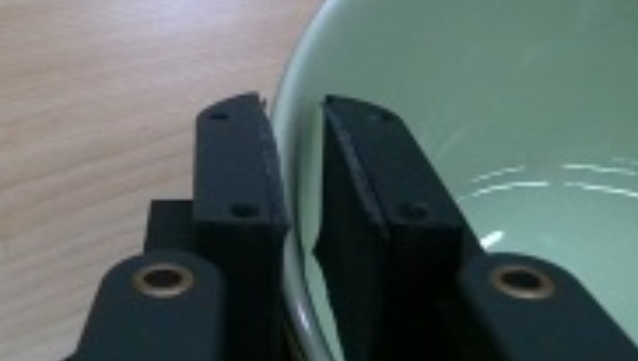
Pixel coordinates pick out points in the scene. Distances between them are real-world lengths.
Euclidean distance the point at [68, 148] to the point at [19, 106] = 2.4 cm
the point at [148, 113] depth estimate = 23.3 cm
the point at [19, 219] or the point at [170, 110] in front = the point at [19, 219]
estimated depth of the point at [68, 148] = 22.1 cm
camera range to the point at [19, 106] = 22.8 cm
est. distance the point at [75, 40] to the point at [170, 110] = 4.6 cm
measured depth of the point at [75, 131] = 22.5 cm
